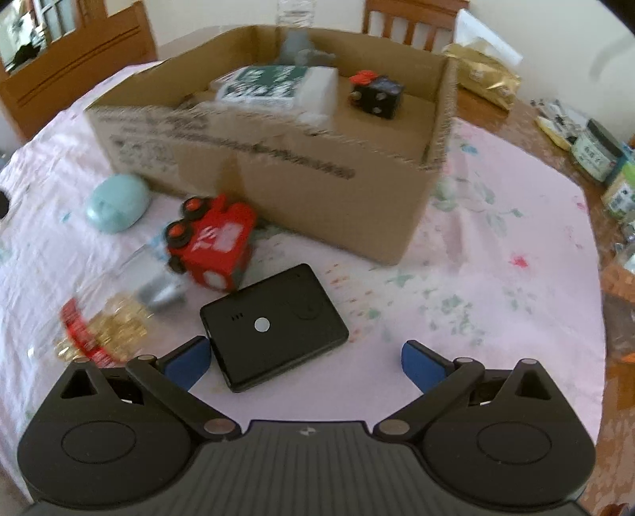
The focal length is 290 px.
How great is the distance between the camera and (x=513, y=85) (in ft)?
0.932

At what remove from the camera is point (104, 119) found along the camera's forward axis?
0.154 m

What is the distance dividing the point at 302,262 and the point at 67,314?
0.447ft

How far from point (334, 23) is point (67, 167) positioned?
1.201m

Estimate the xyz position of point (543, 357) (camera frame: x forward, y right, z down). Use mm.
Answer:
(145, 158, 57)

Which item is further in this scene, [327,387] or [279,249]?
[279,249]

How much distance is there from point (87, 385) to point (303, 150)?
0.126m

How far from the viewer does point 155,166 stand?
0.181m

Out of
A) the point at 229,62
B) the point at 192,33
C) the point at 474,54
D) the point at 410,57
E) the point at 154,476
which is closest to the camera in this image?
the point at 154,476

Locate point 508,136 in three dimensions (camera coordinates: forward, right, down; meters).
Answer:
(0.283, 0.257, -0.174)

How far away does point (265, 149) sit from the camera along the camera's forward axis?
13.4 centimetres

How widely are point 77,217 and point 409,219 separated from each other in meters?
0.257

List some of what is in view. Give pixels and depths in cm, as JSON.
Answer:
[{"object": "red toy truck", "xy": [212, 241], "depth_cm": 15.1}, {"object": "small black-and-red toy", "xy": [376, 95], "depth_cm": 22.6}, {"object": "gold-and-red wrapper", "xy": [99, 330], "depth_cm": 11.3}]

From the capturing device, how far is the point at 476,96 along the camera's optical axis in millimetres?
338

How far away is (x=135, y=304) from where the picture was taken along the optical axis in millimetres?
125

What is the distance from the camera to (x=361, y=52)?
0.264m

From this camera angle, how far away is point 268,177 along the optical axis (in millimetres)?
149

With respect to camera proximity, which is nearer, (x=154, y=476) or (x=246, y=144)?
(x=154, y=476)
